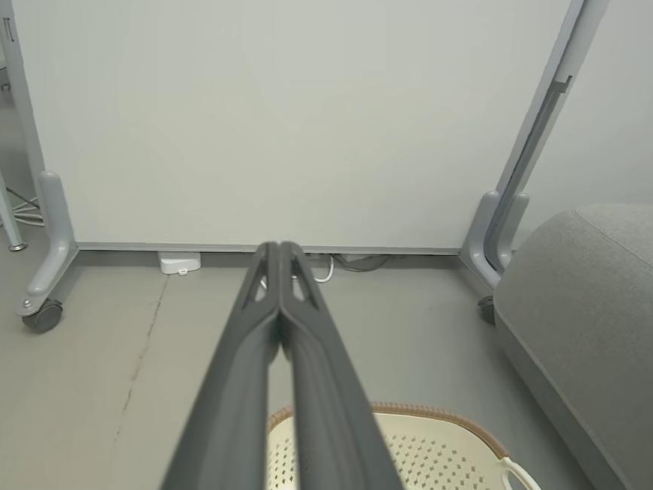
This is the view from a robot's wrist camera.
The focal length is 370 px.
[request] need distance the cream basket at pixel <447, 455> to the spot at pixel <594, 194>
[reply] approx. 78.2 cm
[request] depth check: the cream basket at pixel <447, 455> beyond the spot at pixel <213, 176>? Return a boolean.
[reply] false
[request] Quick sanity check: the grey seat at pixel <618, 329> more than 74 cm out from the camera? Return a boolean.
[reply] false
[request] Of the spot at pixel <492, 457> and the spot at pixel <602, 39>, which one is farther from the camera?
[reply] the spot at pixel <602, 39>
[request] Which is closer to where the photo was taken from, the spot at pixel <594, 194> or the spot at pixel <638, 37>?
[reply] the spot at pixel <638, 37>
